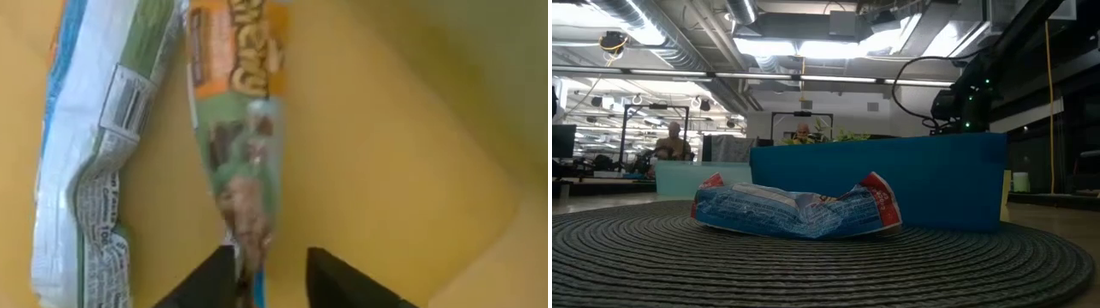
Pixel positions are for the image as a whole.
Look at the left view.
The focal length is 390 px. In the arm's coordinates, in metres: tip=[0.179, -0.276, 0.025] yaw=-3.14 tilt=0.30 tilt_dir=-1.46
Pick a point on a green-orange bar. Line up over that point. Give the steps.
Green-orange bar: at (241, 145)
Spot straight below the gripper: (270, 267)
Error right in the picture: about -0.009 m
Error up in the picture: about 0.033 m
Picture right, in the arm's axes = (cos(yaw), sin(yaw)) = (cos(-3.14), sin(-3.14)) = (-1.000, -0.002)
Picture up, in the arm's axes = (-sin(yaw), cos(yaw)) = (0.002, -1.000)
Move = error right * picture right + error up * picture up = -0.009 * (-1.000, -0.002) + 0.033 * (0.002, -1.000) = (0.009, -0.033) m
Goal = tip + move = (0.179, -0.276) + (0.009, -0.033) = (0.188, -0.309) m
Length of the move = sqrt(0.009^2 + (-0.033)^2) = 0.034 m
Lined up before the move (within 0.02 m)? 0.034 >= 0.02, so no
